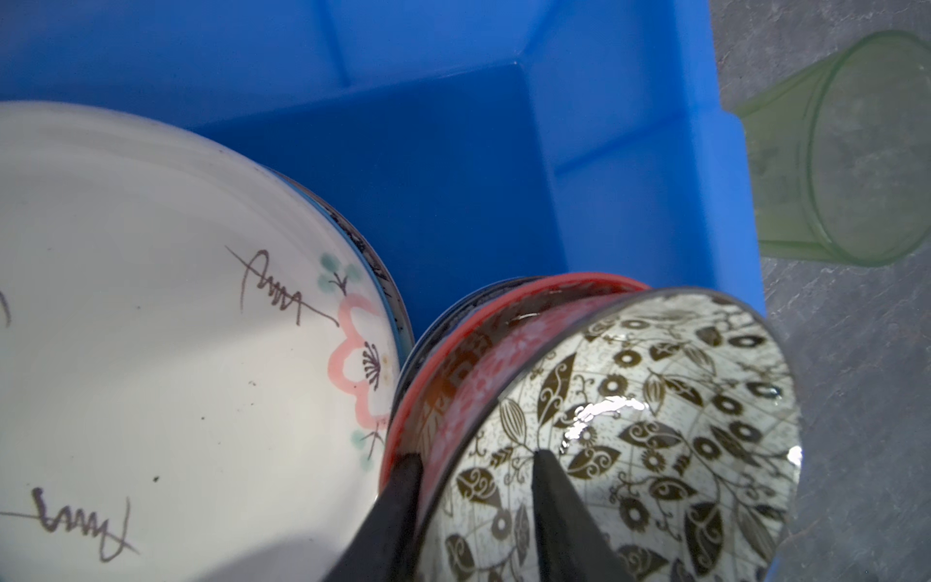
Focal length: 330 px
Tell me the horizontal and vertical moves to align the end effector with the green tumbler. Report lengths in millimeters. 137 millimeters right; 82 millimeters up
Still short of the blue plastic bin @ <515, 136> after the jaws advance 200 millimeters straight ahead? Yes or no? no
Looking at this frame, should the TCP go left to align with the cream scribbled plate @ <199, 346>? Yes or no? yes
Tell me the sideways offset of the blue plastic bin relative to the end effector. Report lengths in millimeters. 27 millimeters right
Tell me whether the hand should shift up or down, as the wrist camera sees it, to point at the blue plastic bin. up
